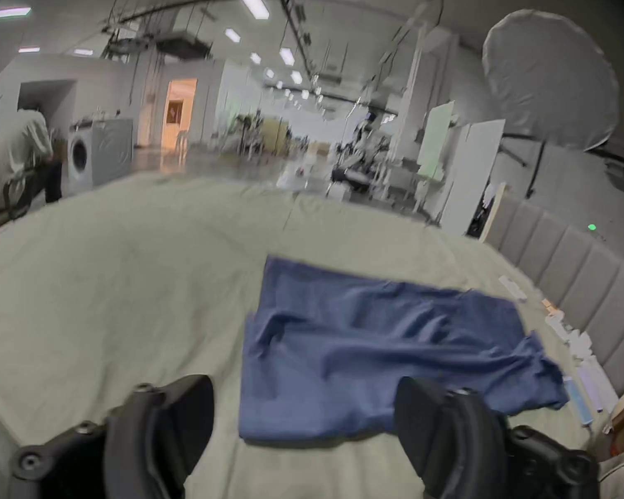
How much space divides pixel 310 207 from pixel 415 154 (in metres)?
5.77

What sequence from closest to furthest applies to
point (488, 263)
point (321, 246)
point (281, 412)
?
point (281, 412) < point (321, 246) < point (488, 263)

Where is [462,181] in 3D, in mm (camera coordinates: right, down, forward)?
(2163, -1021, 2893)

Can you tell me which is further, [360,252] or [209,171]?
[209,171]

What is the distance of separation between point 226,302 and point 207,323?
5.0 cm

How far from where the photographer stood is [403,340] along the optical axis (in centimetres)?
31.0

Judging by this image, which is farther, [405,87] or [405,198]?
[405,87]

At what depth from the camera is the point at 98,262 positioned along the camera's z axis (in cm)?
31.6

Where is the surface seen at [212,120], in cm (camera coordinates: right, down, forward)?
(-286.9, -386.5, 592.3)

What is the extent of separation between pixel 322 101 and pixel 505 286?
308.74 inches

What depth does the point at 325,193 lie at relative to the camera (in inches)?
143.31

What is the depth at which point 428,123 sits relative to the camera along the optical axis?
13.068 feet

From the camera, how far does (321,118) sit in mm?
6983

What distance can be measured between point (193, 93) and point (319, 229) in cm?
766.6

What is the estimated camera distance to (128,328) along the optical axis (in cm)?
22.5

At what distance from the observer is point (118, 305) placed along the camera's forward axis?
0.25m

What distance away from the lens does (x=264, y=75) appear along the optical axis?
20.737ft

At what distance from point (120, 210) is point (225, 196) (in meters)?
0.36

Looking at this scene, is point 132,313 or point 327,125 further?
point 327,125

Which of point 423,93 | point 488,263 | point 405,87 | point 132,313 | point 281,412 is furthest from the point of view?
point 405,87

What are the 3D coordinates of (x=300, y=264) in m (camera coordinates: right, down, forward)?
(-0.022, 0.028, 0.435)

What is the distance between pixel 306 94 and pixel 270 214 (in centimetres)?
772.8

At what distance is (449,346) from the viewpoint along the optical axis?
319 mm
